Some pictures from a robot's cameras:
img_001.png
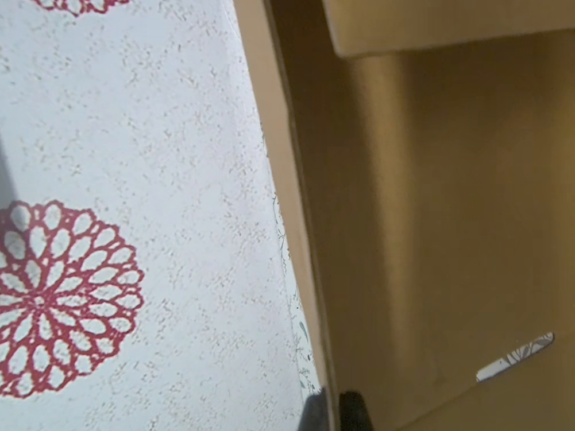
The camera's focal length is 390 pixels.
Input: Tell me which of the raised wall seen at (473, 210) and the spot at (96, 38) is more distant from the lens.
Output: spot at (96, 38)
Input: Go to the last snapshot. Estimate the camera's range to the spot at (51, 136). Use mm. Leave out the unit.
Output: 433
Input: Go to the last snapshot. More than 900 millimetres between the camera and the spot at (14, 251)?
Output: nope
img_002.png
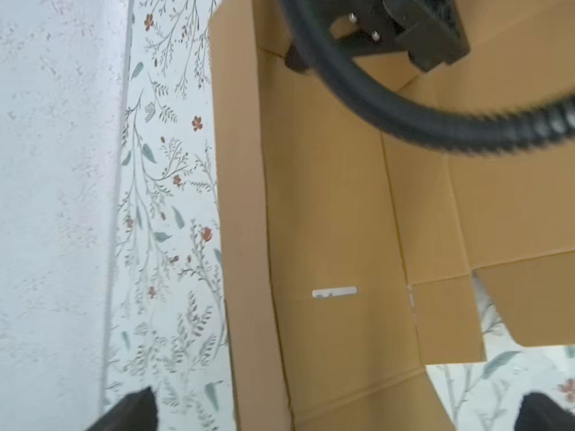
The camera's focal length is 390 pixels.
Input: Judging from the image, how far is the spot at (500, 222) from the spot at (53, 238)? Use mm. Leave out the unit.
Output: 526
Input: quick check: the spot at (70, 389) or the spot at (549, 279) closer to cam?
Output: spot at (549, 279)
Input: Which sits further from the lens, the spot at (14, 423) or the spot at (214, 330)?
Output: spot at (14, 423)
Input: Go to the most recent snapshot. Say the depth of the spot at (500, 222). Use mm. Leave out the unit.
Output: 228
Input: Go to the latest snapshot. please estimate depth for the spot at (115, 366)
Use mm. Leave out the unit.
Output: 587
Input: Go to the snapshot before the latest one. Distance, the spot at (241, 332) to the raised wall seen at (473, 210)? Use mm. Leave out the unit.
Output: 465
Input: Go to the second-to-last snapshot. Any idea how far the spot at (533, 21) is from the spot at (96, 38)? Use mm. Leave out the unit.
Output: 459
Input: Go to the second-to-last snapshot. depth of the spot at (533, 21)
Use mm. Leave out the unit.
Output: 75
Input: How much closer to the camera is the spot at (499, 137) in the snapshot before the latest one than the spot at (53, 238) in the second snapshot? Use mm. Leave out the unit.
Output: 391
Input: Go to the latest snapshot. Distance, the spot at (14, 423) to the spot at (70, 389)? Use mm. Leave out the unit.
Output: 66
